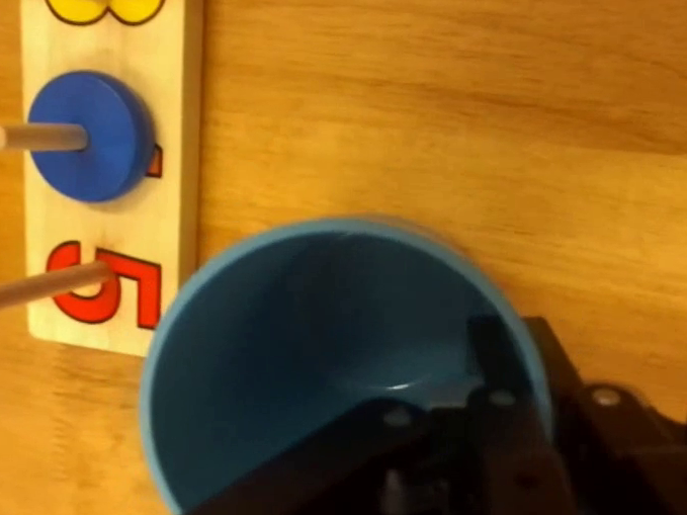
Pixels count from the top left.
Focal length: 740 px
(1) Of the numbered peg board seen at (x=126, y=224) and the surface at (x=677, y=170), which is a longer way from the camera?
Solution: numbered peg board seen at (x=126, y=224)
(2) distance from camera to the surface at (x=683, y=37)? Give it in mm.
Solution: 186
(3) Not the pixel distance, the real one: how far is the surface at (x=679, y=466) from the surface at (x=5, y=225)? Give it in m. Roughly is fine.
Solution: 0.23
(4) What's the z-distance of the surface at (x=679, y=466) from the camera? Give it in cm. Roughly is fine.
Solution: 10
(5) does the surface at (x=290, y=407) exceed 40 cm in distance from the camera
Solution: No.
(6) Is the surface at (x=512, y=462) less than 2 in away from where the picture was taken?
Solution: No.
